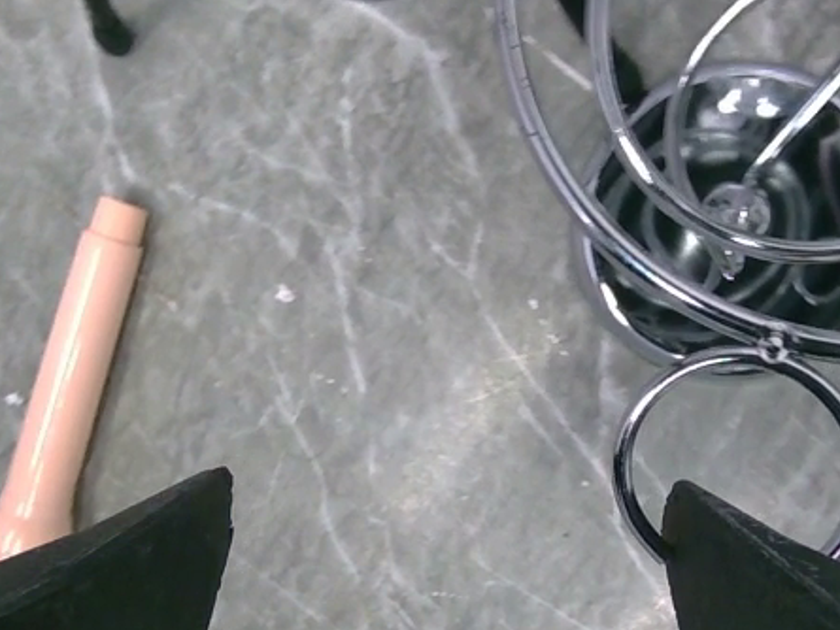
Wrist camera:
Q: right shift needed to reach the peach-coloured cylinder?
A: no
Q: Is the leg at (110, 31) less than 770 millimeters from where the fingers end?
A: yes
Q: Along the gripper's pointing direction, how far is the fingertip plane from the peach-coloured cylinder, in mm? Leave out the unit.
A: 125
